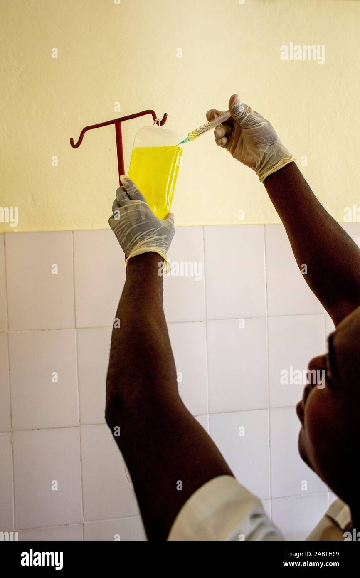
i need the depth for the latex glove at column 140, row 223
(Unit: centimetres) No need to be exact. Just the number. 81
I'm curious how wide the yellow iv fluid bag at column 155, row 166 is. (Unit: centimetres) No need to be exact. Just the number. 10
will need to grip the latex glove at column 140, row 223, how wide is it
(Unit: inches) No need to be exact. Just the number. 4
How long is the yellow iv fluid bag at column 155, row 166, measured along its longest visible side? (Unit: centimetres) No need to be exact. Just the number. 18
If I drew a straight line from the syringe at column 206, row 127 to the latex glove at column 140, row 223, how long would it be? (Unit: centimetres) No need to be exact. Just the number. 24
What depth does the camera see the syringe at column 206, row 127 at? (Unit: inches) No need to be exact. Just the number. 35
